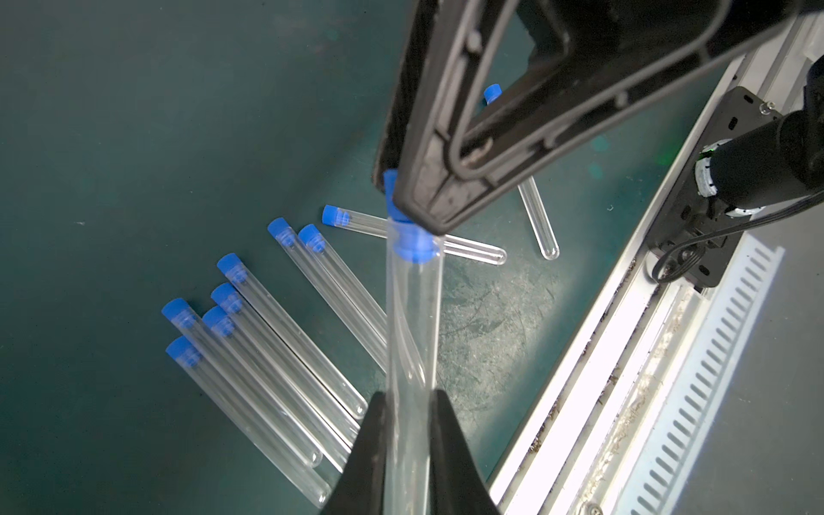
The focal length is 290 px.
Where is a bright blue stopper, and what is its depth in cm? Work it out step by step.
Location: (230, 263)
Opposite edges: (223, 257), (244, 281)
Size in the image = √((244 - 223)² + (281 - 257)²) = 32 px
Physical size ≈ 2.5 cm
Depth = focal length · physical size / size in the image = 290 · 2.5 / 32 = 22.7 cm
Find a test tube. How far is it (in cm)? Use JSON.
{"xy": [241, 413], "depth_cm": 21.3}
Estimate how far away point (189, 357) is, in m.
0.22
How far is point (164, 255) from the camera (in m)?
0.23
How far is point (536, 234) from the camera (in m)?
0.26
